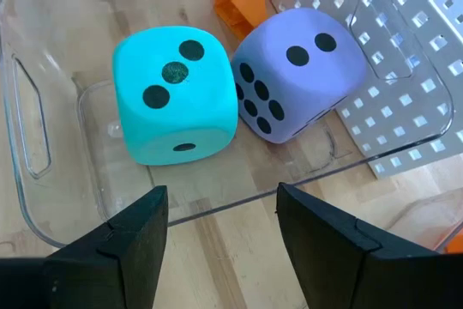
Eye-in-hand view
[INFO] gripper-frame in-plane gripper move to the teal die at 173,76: 30 millimetres to the left; 38 millimetres up
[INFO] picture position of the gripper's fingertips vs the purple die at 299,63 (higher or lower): lower
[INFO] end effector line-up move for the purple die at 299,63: 58 millimetres to the right; 45 millimetres up
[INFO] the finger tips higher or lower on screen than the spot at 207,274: higher
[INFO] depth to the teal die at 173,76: 185 millimetres
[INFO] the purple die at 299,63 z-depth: 198 millimetres
